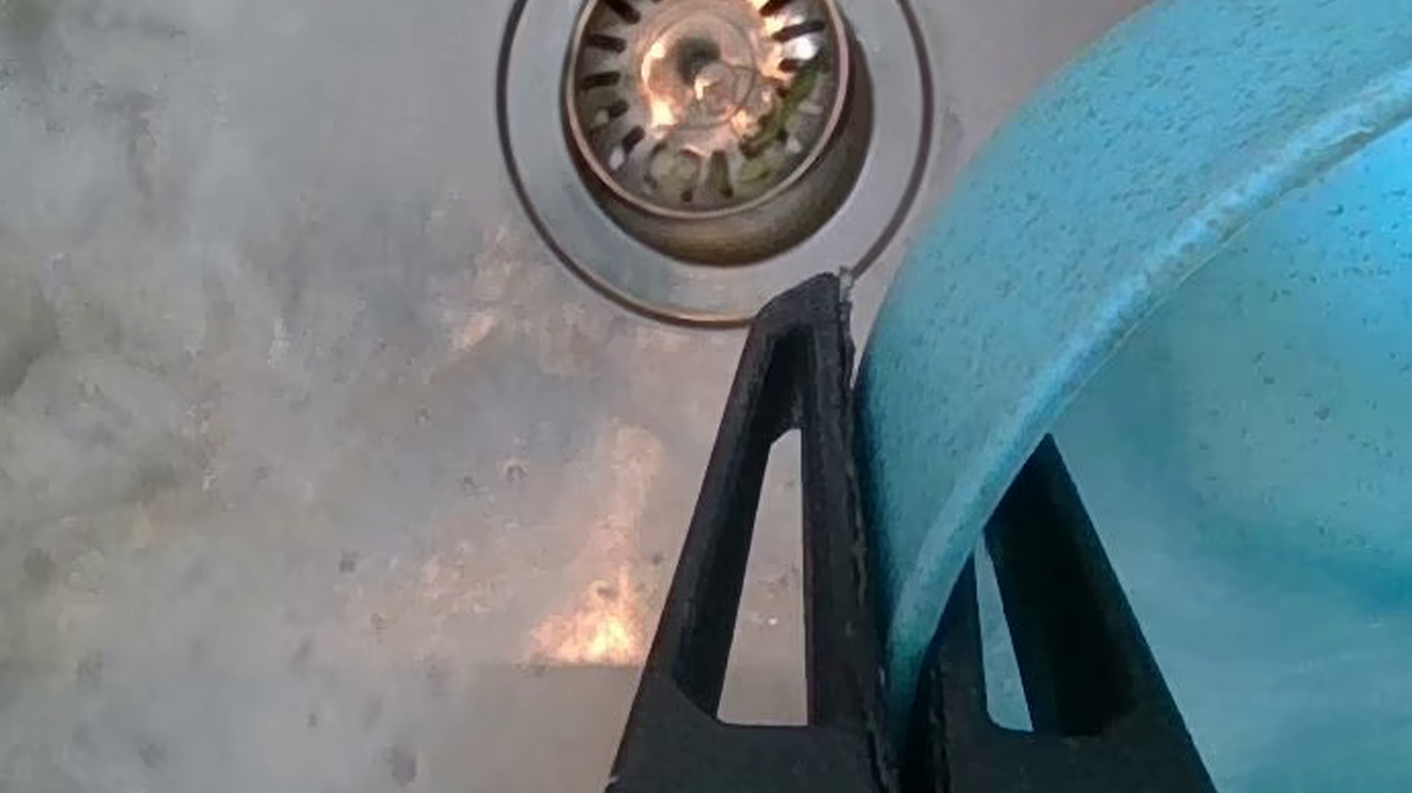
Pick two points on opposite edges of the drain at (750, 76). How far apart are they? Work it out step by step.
Real size ≈ 11.4 cm
Edges: (515, 180), (904, 9)
Size in pixels = √((904 - 515)² + (180 - 9)²) = 425 px
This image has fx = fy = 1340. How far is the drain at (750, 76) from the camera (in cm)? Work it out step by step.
Depth = focal length · real size / size in pixels = 1340 · 11.4 / 425 = 35.9 cm
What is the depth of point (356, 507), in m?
0.328
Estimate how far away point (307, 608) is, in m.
0.326
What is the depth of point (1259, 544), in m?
0.176
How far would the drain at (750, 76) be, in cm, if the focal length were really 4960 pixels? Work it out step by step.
Depth = focal length · real size / size in pixels = 4960 · 11.4 / 425 = 133.0 cm
